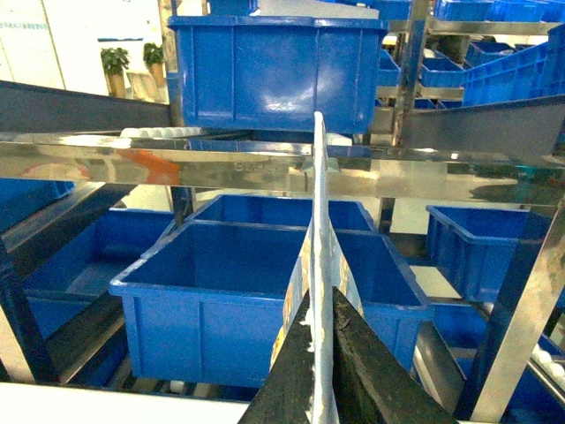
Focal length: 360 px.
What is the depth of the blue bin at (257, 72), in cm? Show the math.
Physical size ≈ 32.9 cm
Endpoints: (179, 70), (376, 77)
Size in the image = √((376 - 179)² + (77 - 70)²) = 197 px
Distance = focal length · physical size / size in the image = 360 · 32.9 / 197 = 60.1 cm
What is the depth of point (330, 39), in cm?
55.6
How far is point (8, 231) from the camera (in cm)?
57.4
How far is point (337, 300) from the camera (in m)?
0.087
